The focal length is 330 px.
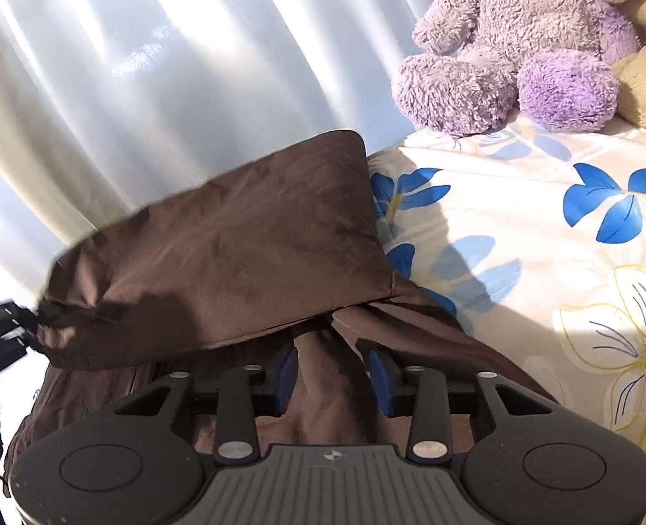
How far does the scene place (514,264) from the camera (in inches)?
6.49

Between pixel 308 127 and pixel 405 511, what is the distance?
466 mm

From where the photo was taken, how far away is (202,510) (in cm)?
3.8

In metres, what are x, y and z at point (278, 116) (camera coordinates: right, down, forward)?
(-0.064, -0.204, 0.427)

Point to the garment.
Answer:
(222,260)

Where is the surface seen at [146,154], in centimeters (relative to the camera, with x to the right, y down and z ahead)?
(-26.0, -16.2, 41.7)

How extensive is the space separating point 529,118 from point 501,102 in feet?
0.106

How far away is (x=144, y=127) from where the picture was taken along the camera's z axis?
1.296 feet

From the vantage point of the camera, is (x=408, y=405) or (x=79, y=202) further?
(x=79, y=202)

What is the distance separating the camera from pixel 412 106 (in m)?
0.272

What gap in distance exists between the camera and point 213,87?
0.387 meters

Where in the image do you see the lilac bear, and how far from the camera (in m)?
(514,61), 0.263 m

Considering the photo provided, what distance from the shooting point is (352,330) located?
0.138 meters

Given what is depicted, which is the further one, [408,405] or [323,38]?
[323,38]

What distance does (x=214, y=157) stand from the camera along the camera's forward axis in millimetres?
445

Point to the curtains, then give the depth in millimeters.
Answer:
[152,87], 366 millimeters

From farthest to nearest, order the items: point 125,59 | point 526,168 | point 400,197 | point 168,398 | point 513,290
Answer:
point 125,59 → point 400,197 → point 526,168 → point 513,290 → point 168,398

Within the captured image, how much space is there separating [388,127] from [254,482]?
47.9cm

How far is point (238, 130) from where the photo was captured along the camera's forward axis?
1.409 feet

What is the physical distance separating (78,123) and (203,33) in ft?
0.741
